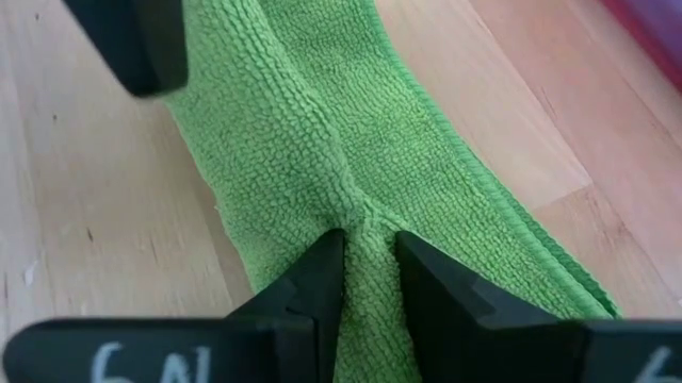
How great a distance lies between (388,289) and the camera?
0.310 ft

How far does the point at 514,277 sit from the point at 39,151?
0.468 feet

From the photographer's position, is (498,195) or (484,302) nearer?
(484,302)

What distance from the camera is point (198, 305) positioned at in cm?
9.2

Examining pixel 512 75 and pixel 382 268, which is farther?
pixel 512 75

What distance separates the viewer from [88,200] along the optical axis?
9.6cm

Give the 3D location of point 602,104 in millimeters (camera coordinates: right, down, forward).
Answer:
(97, -32, 127)

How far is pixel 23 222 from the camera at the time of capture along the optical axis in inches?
3.65

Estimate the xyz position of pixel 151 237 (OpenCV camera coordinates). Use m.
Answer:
(-0.052, 0.013, 0.095)

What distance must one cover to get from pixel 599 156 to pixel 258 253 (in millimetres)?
119

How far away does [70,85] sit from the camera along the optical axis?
0.11 m

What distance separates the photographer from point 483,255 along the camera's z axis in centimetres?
10.3

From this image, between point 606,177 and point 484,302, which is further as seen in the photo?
point 606,177

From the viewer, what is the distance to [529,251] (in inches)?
4.06

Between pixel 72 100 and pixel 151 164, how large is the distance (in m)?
0.03

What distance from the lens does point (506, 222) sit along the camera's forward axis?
106 millimetres

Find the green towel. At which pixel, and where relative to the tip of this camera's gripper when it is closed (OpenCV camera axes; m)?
(357,214), offset (-0.006, -0.012, -0.007)

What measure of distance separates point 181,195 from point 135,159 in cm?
1.8
